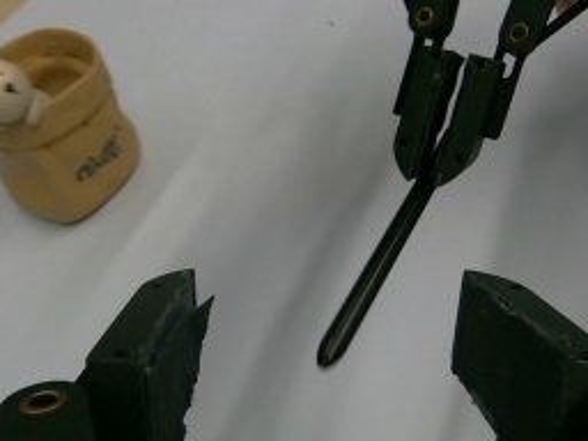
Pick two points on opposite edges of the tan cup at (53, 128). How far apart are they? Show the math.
Actual span ≈ 10.1 cm
Opposite edges: (6, 42), (97, 207)
Apparent span = √((97 − 6)² + (207 − 42)²) = 188 px
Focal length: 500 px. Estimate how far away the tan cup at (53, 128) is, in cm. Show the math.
Distance = focal length × actual span / apparent span = 500 × 10.1 / 188 = 26.9 cm
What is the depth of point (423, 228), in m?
0.29
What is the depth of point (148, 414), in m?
0.07
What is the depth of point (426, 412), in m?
0.24
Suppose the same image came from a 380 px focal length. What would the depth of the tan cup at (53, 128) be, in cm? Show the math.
Distance = focal length × actual span / apparent span = 380 × 10.1 / 188 = 20.4 cm
